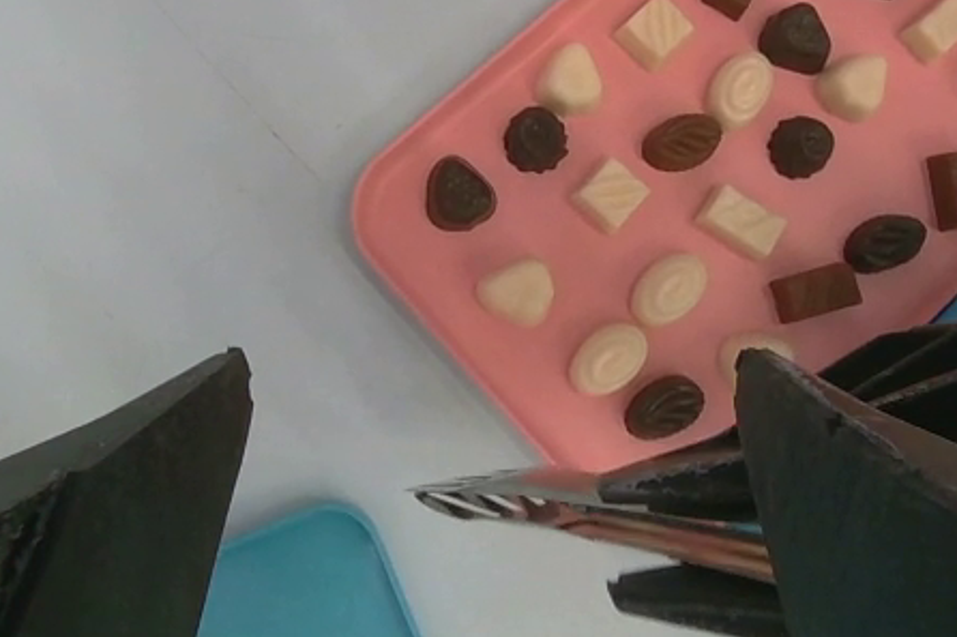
the chocolate at (683, 142) - width (meters): 0.034
depth to the chocolate at (683, 142) (meters): 0.374
